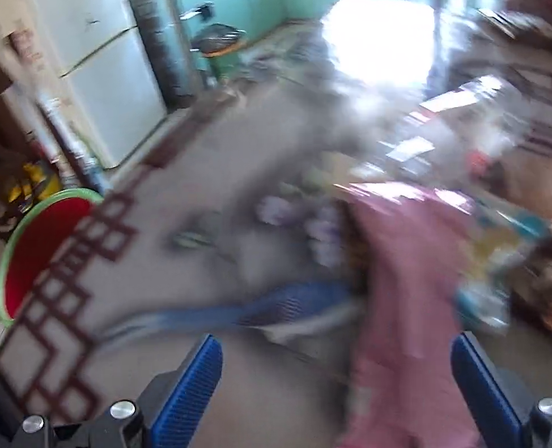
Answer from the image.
Which has more distance from the camera: the point at (199, 11) or the point at (542, 96)?

point at (199, 11)

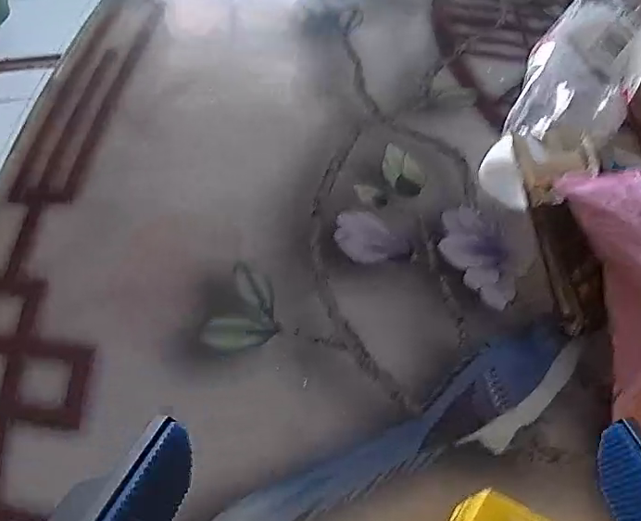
Which has more distance from the camera: the point at (559, 188) or the point at (327, 184)?

point at (327, 184)

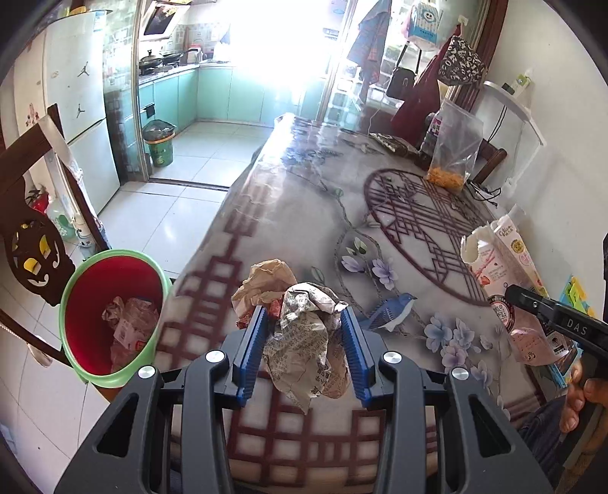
Which has more distance from the camera: the point at (446, 311) or the point at (190, 169)?

point at (190, 169)

